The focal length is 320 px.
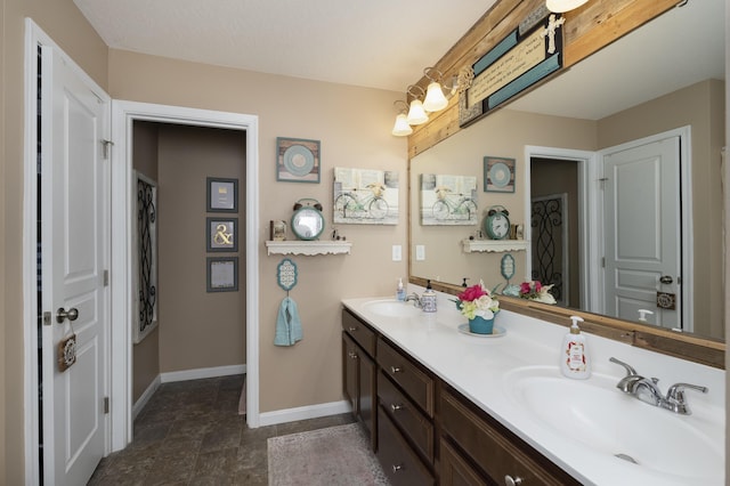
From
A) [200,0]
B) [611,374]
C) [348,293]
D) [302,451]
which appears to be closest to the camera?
[611,374]

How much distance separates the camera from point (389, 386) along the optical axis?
1.56 meters

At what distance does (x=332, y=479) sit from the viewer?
1745 mm

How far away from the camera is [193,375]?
3.06 meters

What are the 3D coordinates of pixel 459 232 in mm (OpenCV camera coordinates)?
(615, -71, 2066)

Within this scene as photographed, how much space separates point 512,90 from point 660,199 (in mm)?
822

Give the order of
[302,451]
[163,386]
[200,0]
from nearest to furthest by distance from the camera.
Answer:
[200,0] → [302,451] → [163,386]

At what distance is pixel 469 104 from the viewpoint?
186 cm

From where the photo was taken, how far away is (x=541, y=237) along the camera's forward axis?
4.88 ft

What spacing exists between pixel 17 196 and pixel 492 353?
201 centimetres

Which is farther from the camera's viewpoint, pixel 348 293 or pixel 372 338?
pixel 348 293

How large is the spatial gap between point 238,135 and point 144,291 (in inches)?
66.6

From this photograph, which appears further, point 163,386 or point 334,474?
point 163,386

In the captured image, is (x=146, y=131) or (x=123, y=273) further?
(x=146, y=131)

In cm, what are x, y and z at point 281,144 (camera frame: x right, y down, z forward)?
(-61, -72, 231)

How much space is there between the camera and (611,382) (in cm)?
103

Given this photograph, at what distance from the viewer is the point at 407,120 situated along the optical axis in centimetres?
221

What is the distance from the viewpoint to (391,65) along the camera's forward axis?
2.22 metres

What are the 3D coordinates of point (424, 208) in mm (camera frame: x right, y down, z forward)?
(457, -265, 2410)

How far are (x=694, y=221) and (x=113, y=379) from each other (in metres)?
2.90

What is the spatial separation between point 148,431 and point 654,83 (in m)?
3.27

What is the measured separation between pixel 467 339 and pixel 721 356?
82 centimetres

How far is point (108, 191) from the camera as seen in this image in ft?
6.44
